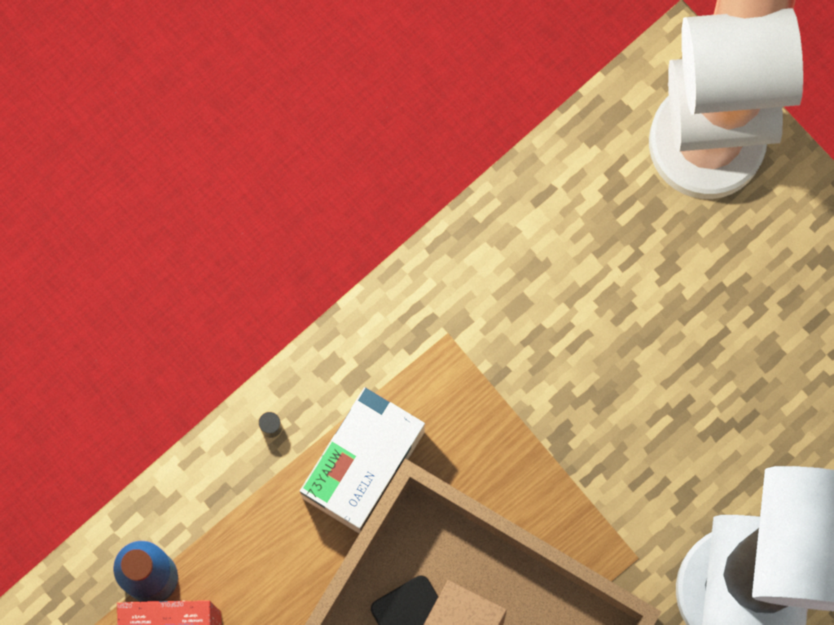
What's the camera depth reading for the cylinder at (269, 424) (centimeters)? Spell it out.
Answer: Two hundred ninety-eight centimetres.
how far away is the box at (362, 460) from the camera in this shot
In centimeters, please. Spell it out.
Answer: Two hundred ninety-four centimetres.
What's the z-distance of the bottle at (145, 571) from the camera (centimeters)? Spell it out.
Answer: Two hundred eighty-three centimetres.
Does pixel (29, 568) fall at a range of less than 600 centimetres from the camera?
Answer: Yes.
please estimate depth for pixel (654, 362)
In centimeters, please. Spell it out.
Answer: Three hundred three centimetres.
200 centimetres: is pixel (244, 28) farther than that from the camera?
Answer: Yes.
